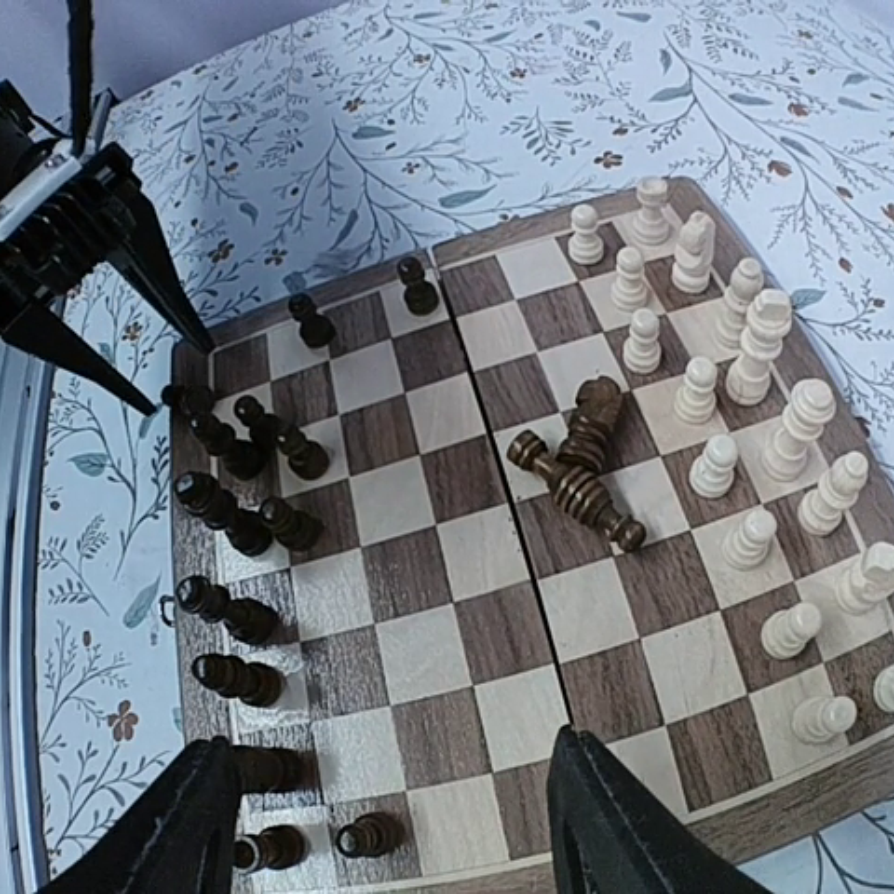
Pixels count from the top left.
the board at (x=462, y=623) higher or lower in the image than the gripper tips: higher
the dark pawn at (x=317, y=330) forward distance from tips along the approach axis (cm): 22
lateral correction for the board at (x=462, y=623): right
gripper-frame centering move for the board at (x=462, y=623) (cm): 3 to the right; 6 down
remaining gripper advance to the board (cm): 10
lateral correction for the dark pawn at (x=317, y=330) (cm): 3 to the left
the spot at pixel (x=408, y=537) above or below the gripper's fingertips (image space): above
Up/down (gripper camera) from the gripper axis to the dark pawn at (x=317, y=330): up
